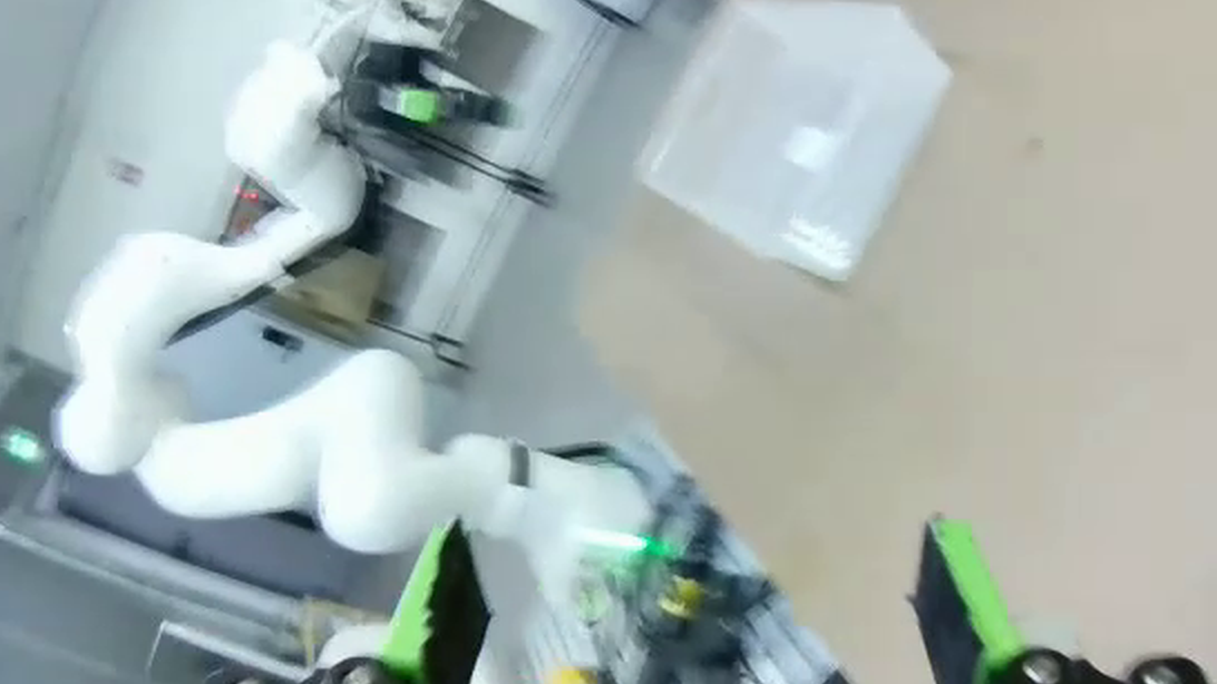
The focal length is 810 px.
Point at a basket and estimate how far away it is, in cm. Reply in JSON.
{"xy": [801, 130], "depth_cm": 72.9}
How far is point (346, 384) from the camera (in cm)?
82.2
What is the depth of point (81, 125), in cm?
294.9
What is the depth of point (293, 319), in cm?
355.7
